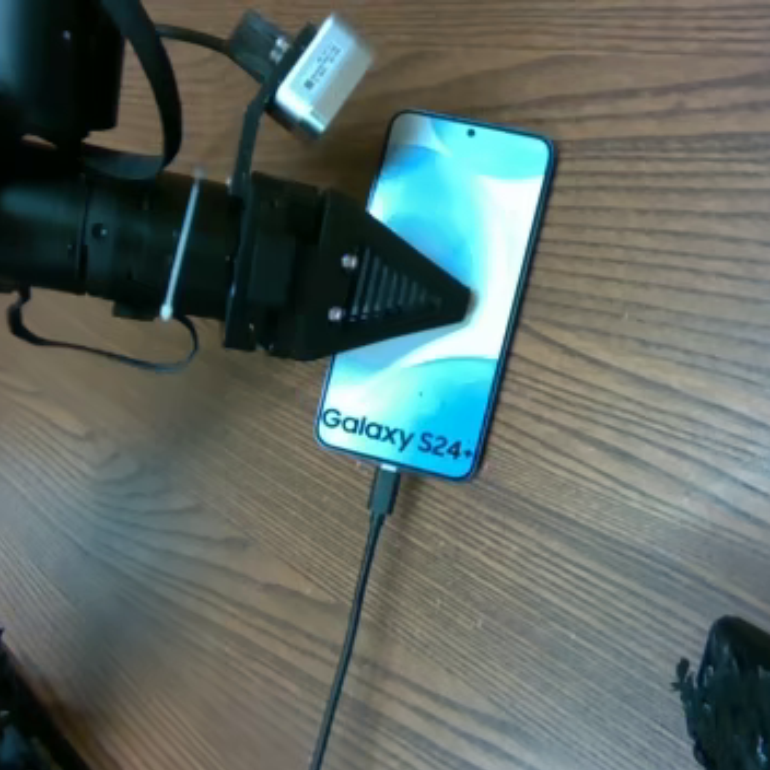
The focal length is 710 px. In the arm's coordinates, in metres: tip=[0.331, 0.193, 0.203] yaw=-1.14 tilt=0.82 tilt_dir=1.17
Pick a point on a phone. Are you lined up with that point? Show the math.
Phone: at (460, 189)
Spot straight below the gripper: (692, 552)
Error right in the image ≈ -0.089 m
Error up in the image ≈ 0.162 m
Image right, in the arm's axes = (cos(yaw), sin(yaw)) = (cos(-1.14), sin(-1.14)) = (0.418, -0.909)
Image up, in the arm's axes = (-sin(yaw), cos(yaw)) = (0.909, 0.418)
Move = error right * image right + error up * image up = -0.089 * (0.418, -0.909) + 0.162 * (0.909, 0.418) = (0.110, 0.149) m
New position = tip + move = (0.331, 0.193) + (0.110, 0.149) = (0.441, 0.342) m
Length of the move = sqrt(0.110^2 + 0.149^2) = 0.185 m
Lined up (within 0.02 m)? 0.185 >= 0.02, so no
